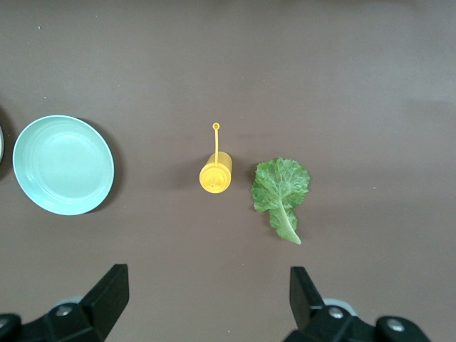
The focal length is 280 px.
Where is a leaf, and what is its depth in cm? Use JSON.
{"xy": [281, 183], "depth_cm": 53.9}
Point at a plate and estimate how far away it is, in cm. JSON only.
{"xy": [62, 158], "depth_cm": 55.1}
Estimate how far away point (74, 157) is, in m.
0.550
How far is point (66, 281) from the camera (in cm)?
60.9
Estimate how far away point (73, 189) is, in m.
0.563
